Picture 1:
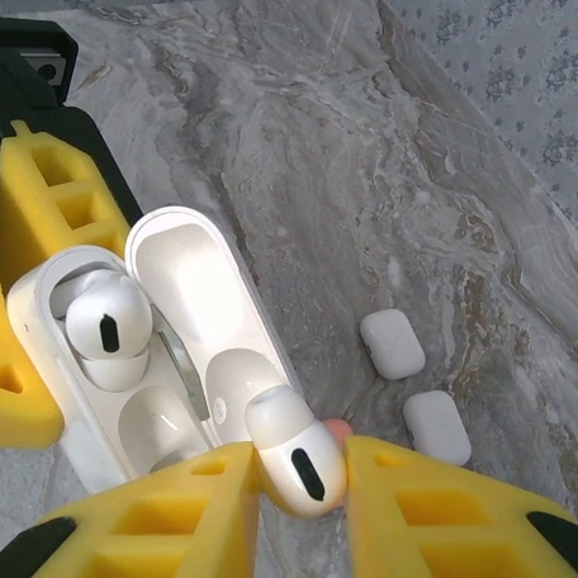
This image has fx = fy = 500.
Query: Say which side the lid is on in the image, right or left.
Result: Left.
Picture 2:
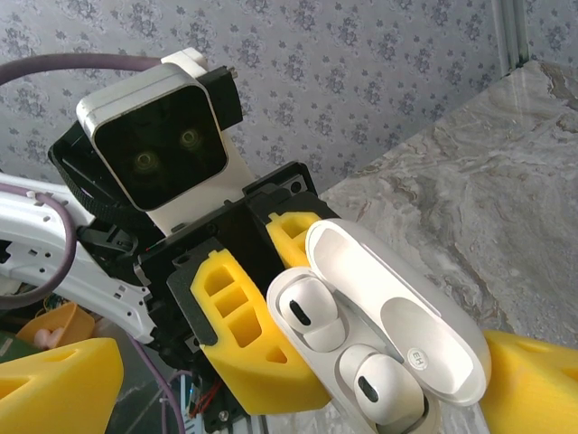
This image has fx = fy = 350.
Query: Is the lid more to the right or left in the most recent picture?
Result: Right.
